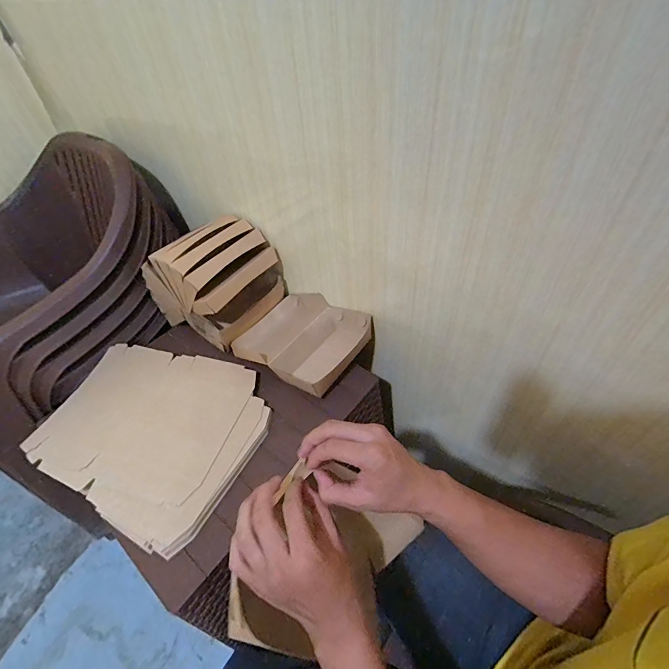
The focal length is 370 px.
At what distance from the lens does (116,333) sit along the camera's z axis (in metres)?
0.769

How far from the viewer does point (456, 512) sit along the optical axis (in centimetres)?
37.4

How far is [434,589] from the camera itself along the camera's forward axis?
511 millimetres

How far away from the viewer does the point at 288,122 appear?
0.537 meters

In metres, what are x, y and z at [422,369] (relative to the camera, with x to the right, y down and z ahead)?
(0.163, 0.064, 0.687)

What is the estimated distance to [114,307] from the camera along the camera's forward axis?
2.510 ft

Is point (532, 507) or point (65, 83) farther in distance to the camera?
point (65, 83)

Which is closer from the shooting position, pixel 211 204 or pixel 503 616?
pixel 503 616

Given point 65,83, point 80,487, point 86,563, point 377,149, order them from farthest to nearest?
point 86,563 → point 65,83 → point 80,487 → point 377,149

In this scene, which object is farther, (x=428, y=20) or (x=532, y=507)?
(x=532, y=507)

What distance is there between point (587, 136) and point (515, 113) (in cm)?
6.8

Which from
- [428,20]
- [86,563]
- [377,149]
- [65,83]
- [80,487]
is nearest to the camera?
[428,20]

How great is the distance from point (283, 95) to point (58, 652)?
133.4 cm

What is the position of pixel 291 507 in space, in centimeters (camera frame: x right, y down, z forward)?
(-4.1, 16.6, 35.6)

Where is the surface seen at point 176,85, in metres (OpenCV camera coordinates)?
(-0.274, -0.432, 0.644)

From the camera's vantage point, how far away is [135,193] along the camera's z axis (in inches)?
29.16

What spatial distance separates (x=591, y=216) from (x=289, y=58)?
407 mm

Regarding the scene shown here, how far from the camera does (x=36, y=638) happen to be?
94.2 cm

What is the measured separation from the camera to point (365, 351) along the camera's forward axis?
756 mm

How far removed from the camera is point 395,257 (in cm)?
55.9

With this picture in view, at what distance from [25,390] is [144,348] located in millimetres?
204

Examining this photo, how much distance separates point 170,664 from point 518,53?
4.391 ft

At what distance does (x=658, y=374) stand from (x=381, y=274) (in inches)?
14.67
